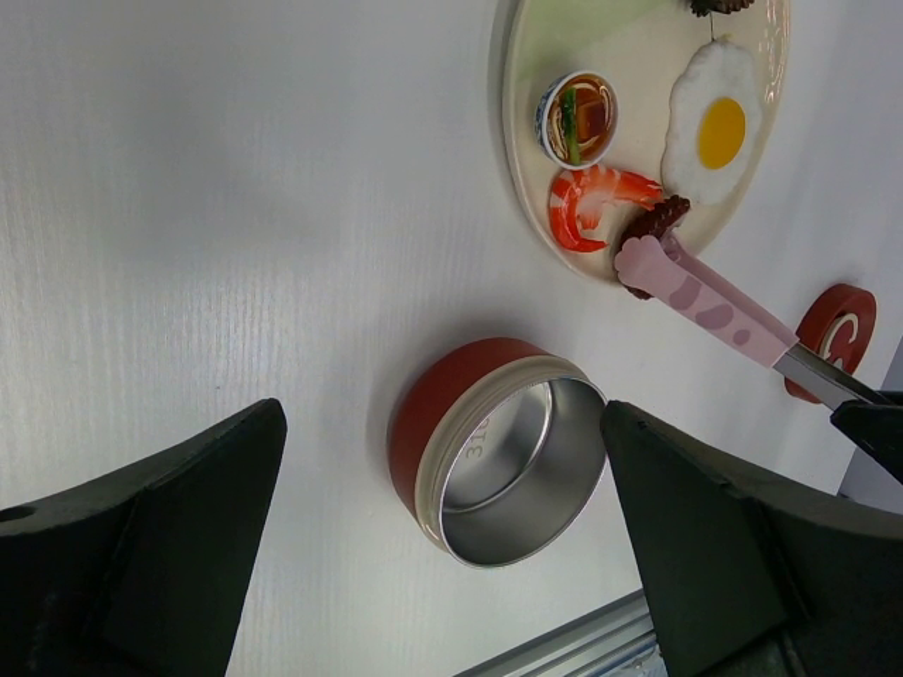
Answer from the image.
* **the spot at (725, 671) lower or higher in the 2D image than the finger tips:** Lower
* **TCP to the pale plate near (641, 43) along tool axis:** 21 centimeters
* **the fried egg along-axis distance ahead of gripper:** 22 centimeters
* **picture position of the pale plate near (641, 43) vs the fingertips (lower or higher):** Higher
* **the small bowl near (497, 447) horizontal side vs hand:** Right
